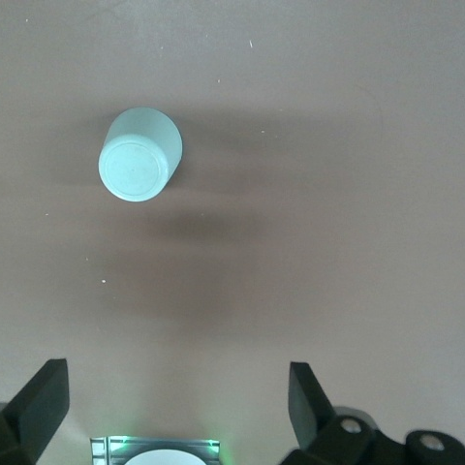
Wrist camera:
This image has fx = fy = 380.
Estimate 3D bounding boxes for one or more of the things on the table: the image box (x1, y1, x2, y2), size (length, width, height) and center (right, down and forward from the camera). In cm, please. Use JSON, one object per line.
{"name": "light blue cup", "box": [99, 108, 182, 202], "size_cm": [6.4, 6.1, 8.4], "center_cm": [-7.8, -7.3, 33.0]}

